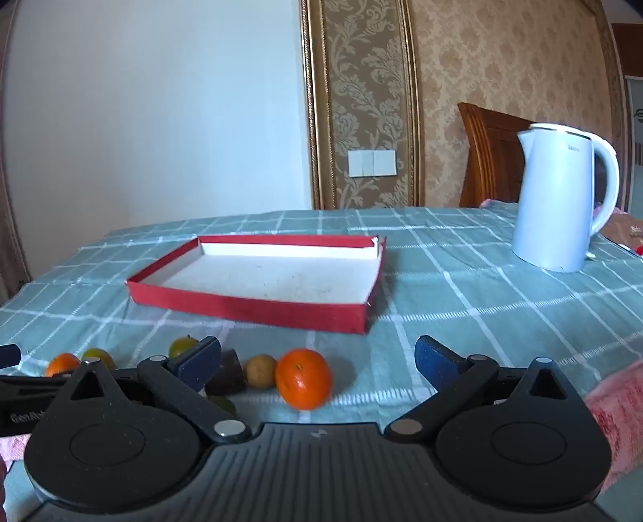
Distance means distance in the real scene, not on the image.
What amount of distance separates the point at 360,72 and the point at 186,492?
1.009 meters

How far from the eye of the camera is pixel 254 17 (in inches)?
27.85

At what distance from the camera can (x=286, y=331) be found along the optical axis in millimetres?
307

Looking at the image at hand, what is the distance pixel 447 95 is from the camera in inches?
36.23

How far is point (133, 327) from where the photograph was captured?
1.026ft

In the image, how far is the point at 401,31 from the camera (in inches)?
29.62

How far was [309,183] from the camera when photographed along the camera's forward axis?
97.9cm

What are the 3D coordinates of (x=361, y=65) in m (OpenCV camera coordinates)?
(0.136, -0.636, 0.782)

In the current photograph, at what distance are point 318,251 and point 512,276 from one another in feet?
0.996

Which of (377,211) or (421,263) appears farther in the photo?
(377,211)

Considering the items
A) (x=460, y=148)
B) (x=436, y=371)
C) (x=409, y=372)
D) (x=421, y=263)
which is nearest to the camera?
(x=436, y=371)

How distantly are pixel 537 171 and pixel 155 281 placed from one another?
0.606 m

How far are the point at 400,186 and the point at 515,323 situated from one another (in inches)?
30.07

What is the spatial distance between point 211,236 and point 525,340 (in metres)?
0.486

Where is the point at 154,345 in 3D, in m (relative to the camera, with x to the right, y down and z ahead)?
(-0.177, 0.084, 0.282)

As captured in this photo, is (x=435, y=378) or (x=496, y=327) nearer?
(x=435, y=378)

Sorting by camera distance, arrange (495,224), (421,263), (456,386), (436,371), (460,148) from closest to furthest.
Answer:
1. (456,386)
2. (436,371)
3. (421,263)
4. (495,224)
5. (460,148)

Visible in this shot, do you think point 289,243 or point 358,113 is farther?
point 358,113

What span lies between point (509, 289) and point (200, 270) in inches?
18.00

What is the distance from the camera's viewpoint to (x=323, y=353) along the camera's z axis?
27.3cm

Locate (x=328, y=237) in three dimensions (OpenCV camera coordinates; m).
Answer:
(0.015, -0.046, 0.451)

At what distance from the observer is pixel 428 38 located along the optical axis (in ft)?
2.673

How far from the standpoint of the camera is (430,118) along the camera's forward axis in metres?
0.940
